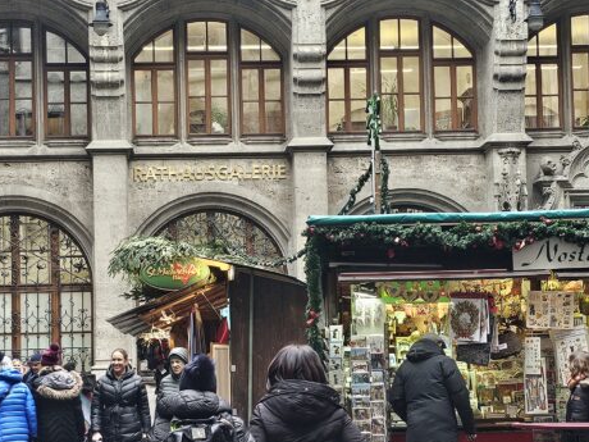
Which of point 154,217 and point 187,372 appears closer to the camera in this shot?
point 187,372

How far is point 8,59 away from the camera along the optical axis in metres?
28.8

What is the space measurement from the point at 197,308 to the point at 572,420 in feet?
27.5

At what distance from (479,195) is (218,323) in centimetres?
976

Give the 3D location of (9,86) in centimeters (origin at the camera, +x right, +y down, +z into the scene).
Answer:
(-587, -277, 2873)

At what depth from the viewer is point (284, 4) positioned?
1087 inches

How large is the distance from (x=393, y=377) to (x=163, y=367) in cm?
708

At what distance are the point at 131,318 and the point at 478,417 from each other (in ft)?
28.3

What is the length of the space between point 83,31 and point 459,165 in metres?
8.03

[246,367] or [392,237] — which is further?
[246,367]

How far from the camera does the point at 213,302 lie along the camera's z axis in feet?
63.6

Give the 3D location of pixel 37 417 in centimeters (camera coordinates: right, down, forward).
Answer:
(-298, 227, 1609)

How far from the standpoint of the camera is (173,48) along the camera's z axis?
2883 centimetres

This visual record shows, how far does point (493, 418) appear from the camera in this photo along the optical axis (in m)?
15.3

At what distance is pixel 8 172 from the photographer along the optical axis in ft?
91.8

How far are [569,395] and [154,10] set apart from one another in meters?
15.8

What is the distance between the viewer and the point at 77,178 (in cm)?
2801

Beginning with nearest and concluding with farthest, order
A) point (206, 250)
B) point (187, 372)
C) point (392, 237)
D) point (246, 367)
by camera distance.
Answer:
point (187, 372) → point (392, 237) → point (246, 367) → point (206, 250)

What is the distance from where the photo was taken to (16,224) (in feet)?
92.5

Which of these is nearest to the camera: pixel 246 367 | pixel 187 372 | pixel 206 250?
pixel 187 372

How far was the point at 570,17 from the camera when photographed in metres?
29.2

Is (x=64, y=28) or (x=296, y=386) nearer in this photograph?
(x=296, y=386)

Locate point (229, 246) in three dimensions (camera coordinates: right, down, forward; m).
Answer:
(-1.30, 0.52, 27.99)
